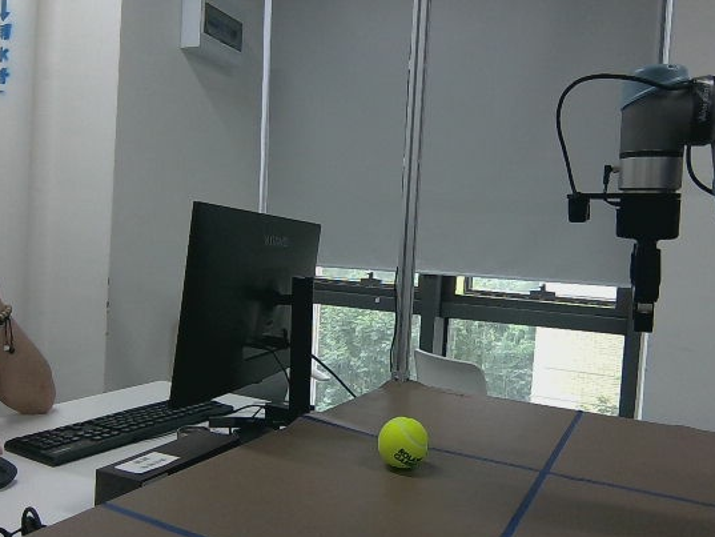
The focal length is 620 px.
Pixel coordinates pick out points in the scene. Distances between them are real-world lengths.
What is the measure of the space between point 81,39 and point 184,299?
5.390ft

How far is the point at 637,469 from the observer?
0.865 meters

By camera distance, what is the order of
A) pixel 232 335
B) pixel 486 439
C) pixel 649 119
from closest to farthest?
pixel 649 119
pixel 486 439
pixel 232 335

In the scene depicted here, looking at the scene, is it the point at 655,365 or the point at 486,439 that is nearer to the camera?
the point at 486,439

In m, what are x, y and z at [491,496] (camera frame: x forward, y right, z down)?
(0.745, 0.164, 0.278)

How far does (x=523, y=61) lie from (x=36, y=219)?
191.1cm

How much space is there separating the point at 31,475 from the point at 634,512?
883 millimetres

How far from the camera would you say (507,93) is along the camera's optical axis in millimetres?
2433

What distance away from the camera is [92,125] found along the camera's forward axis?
2.154 m

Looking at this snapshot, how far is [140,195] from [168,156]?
0.202 metres

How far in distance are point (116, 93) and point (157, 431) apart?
1.337 m

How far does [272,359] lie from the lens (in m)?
1.209

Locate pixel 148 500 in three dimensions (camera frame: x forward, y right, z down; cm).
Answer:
(68.1, -22.9, 25.4)

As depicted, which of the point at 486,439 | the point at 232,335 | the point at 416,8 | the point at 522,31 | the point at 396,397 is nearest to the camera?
the point at 486,439

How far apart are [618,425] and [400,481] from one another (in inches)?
20.61

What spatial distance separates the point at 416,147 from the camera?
1.327 meters

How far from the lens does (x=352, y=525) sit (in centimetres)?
64.5

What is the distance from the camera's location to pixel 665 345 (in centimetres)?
211.8

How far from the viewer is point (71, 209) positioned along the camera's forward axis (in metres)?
2.195

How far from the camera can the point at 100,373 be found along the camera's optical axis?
2.160m

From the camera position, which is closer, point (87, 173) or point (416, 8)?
point (416, 8)

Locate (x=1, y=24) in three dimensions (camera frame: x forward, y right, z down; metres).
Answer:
(2.138, -1.201, -0.824)
